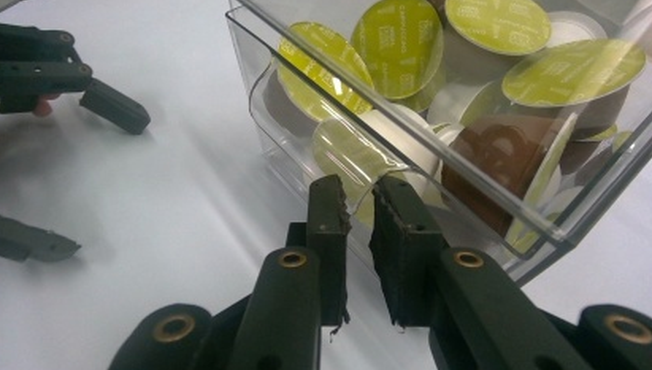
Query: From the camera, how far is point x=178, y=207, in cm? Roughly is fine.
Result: approximately 22 cm
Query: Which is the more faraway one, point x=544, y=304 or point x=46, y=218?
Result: point x=46, y=218
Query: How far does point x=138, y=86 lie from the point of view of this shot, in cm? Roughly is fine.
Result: approximately 28 cm
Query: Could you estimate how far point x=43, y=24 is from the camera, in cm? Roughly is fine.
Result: approximately 33 cm
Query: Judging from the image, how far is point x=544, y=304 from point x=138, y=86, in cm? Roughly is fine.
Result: approximately 32 cm
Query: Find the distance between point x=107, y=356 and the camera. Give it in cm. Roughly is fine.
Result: approximately 17 cm
